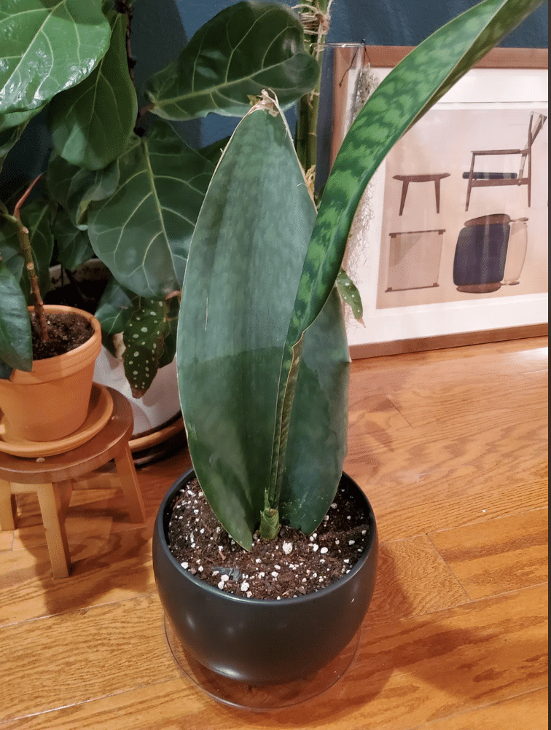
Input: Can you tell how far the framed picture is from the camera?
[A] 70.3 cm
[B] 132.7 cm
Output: [B]
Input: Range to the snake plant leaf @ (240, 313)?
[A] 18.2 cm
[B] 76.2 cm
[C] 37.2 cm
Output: [B]
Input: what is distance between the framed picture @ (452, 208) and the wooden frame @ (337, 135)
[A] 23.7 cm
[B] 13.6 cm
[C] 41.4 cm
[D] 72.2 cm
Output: [A]
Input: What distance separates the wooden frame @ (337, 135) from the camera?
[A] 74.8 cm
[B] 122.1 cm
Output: [B]
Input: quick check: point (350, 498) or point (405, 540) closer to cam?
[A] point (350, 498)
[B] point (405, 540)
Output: [A]
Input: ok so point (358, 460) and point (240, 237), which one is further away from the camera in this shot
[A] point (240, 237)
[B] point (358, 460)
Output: [B]
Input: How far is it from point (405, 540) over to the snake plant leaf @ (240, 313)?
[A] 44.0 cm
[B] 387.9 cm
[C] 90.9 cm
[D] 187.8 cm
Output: [A]
